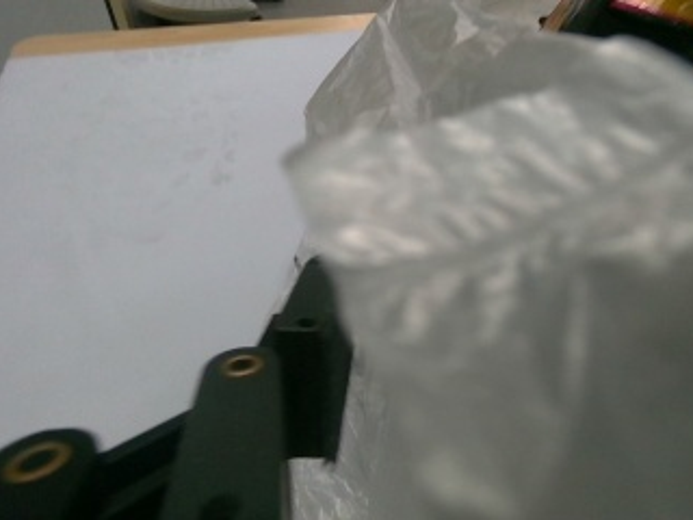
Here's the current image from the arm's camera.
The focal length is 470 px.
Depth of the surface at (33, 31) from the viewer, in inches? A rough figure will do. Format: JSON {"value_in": 46}
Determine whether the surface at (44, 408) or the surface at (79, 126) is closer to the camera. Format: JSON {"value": "surface at (44, 408)"}
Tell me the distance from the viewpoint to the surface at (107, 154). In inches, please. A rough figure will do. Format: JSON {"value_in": 11}
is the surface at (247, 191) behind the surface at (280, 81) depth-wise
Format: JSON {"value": false}
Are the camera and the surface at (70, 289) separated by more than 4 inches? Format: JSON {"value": true}
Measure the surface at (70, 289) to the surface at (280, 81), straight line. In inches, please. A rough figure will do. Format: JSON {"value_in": 9}
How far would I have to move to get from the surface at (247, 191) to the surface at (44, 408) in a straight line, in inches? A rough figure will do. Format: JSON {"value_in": 6}
